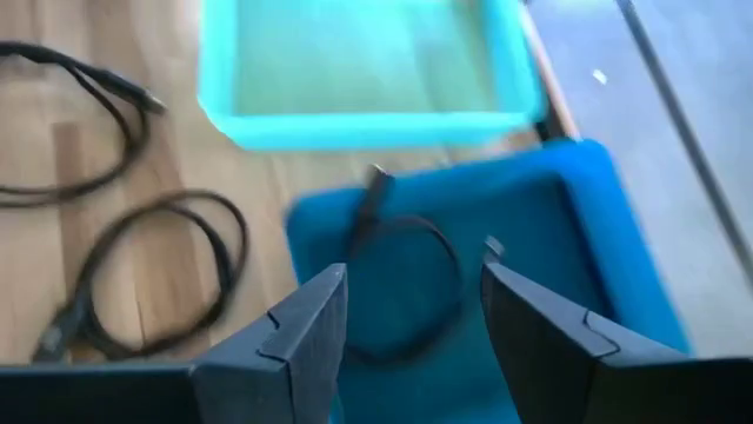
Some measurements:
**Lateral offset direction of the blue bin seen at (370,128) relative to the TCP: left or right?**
left

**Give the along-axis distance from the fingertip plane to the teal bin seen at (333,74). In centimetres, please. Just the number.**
27.1

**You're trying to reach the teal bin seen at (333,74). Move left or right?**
left

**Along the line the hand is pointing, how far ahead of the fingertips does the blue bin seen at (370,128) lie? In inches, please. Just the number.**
7.6

